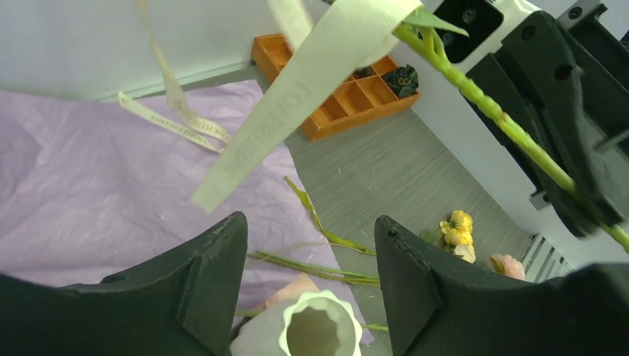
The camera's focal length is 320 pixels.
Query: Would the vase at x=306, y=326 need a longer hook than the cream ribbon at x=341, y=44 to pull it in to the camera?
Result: Yes
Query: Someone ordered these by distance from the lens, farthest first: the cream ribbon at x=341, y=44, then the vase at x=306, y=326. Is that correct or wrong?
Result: Wrong
